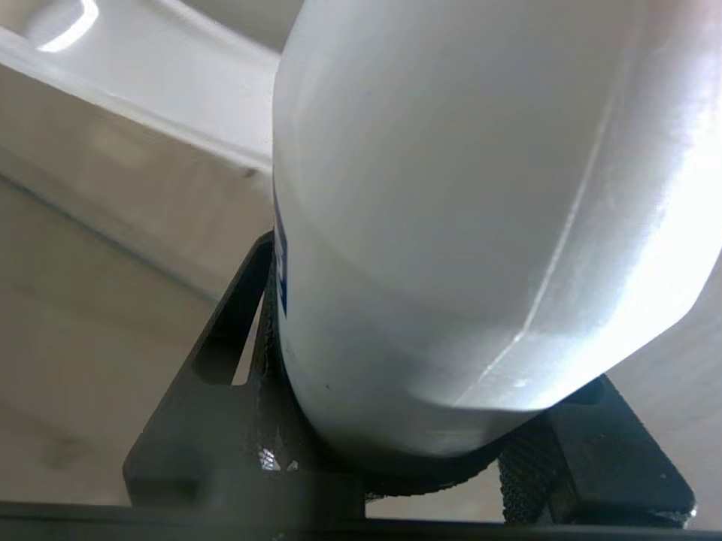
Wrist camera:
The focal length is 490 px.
I want to know how far the spot at (x=210, y=236) is from the camera. Use m. Leave out the unit. 0.305
I want to know how far the spot at (x=181, y=183) is from the camera. Use m. Leave out the unit. 0.278
I want to know how far the spot at (x=144, y=80) is from the camera. Use m. Leave out the unit. 0.242
I want to know how far the spot at (x=89, y=86) is from the camera. Use m. Leave out the unit. 0.244
